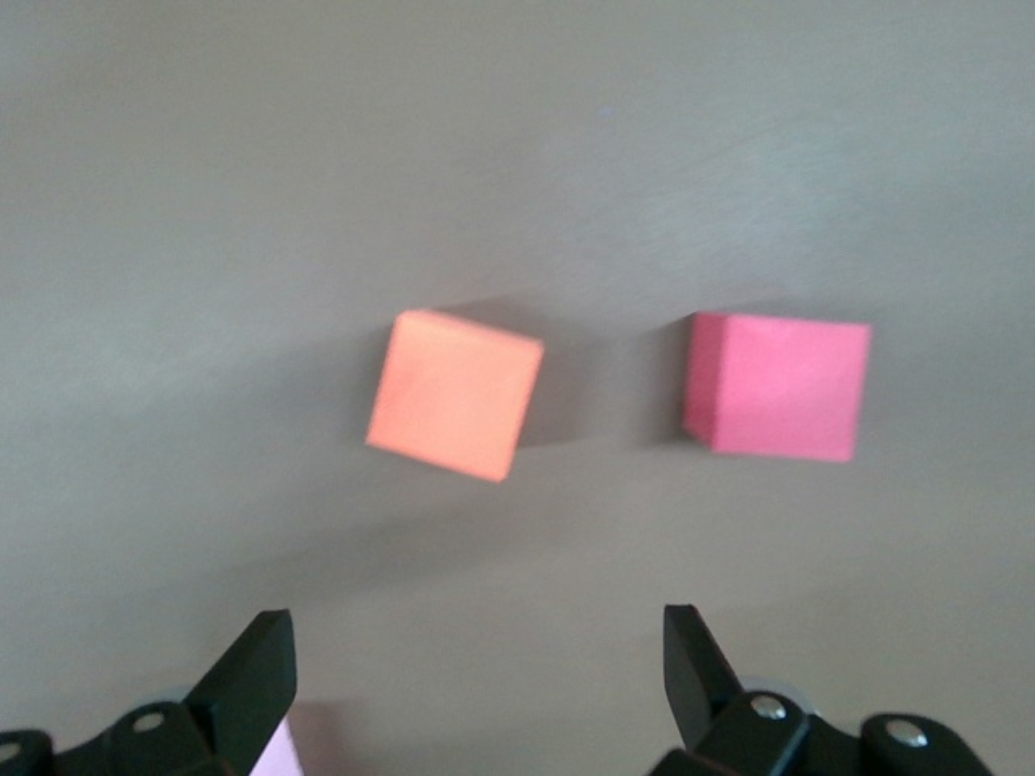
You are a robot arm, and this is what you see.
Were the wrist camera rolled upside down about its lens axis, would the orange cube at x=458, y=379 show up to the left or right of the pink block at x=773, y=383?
right
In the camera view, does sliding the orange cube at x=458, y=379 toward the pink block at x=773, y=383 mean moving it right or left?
right
